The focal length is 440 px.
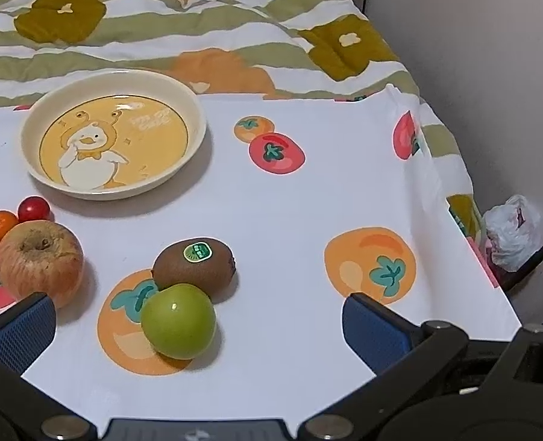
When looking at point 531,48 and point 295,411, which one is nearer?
point 295,411

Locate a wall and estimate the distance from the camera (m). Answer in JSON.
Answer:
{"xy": [521, 1], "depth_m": 0.750}

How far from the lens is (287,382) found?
0.326 meters

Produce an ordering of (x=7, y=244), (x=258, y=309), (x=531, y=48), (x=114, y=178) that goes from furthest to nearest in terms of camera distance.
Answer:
(x=531, y=48) > (x=114, y=178) > (x=258, y=309) > (x=7, y=244)

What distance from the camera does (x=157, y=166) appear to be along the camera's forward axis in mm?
439

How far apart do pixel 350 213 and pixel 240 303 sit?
5.81 inches

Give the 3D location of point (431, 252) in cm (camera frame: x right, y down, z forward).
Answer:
(14.5, 2.9, 38.7)

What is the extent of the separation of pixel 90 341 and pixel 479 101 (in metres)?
0.990

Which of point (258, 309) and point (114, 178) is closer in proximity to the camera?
point (258, 309)

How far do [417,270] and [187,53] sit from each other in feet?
2.267

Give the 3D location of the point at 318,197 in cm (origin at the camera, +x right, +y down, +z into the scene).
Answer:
(4.7, -2.3, 44.9)

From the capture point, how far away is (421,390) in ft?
0.238

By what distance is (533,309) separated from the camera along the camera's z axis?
820 millimetres

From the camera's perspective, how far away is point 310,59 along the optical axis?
905 mm

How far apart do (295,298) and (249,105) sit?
25.9 centimetres

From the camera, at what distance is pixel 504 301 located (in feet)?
1.034

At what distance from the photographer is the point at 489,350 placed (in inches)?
3.45

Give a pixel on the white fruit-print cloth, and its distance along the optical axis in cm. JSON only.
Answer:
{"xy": [310, 242], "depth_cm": 41.2}

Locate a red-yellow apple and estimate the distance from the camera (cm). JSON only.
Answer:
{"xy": [40, 263], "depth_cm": 29.3}

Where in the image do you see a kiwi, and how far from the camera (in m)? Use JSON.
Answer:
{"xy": [195, 263], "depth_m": 0.339}

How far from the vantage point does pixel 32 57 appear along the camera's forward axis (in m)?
0.850
